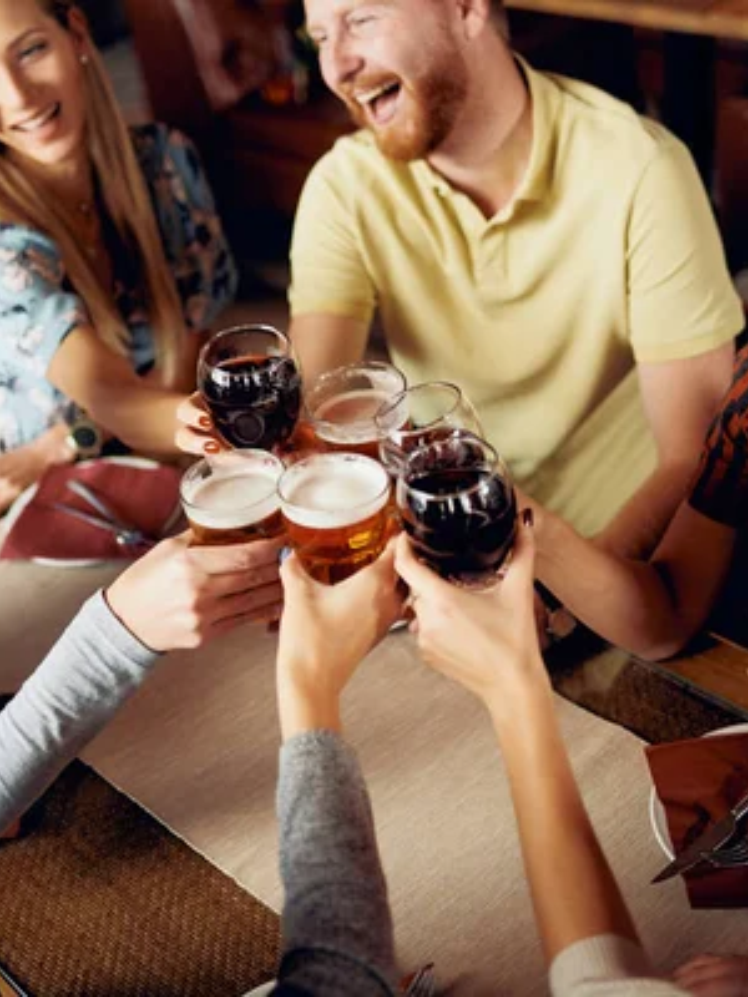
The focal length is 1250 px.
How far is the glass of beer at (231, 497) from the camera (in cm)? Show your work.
Edge pixels: (180, 497), (279, 497)
True span: about 11.3 cm
Apparent span = 279 - 180 = 99 px
Distance from the camera = focal length * true span / apparent span = 1250 * 11.3 / 99 = 142.7 cm
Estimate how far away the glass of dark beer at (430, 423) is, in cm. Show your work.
Edge pixels: (379, 455), (473, 407)
True span: about 12.0 cm
Apparent span = sqrt((473 - 379)^2 + (455 - 407)^2) = 106 px
Distance from the camera = focal length * true span / apparent span = 1250 * 12.0 / 106 = 141.5 cm
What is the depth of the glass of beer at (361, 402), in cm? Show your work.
Edge pixels: (308, 394), (401, 394)
True span: about 12.0 cm
Apparent span = 401 - 308 = 93 px
Distance from the camera = focal length * true span / apparent span = 1250 * 12.0 / 93 = 161.3 cm
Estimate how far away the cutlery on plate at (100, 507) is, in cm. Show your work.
Edge pixels: (69, 480), (127, 529)
True span: about 11.2 cm
Apparent span = sqrt((127 - 69)^2 + (529 - 480)^2) = 76 px
Distance from the camera = focal length * true span / apparent span = 1250 * 11.2 / 76 = 184.2 cm
